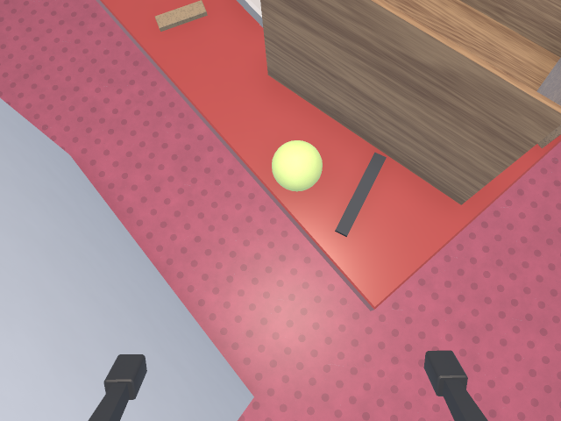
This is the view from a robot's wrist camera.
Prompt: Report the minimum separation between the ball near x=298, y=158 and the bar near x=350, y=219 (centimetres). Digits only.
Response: 4.4

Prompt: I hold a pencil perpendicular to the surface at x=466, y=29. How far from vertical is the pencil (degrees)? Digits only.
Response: 0

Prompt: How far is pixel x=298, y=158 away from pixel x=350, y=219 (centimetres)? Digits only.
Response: 9.4

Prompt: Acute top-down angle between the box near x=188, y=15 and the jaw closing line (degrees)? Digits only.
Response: 21

